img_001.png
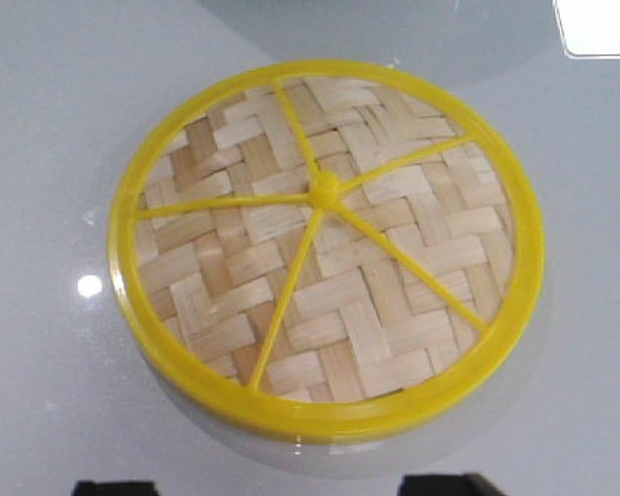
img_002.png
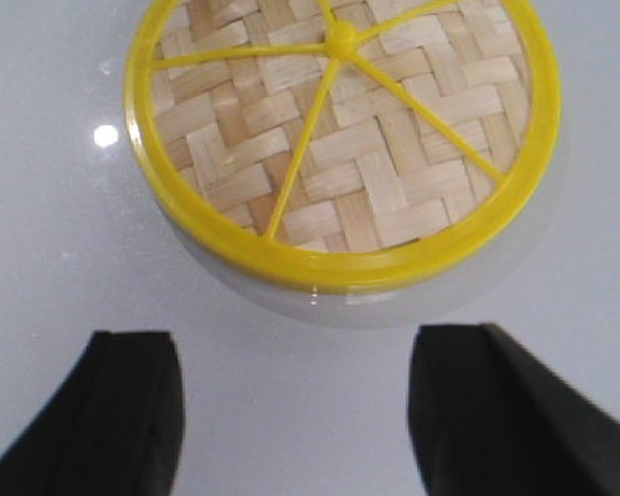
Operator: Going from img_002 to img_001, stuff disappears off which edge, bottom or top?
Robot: Bottom.
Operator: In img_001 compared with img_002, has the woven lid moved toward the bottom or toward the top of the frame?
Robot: Toward the bottom.
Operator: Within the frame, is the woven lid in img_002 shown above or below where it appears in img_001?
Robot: Above.
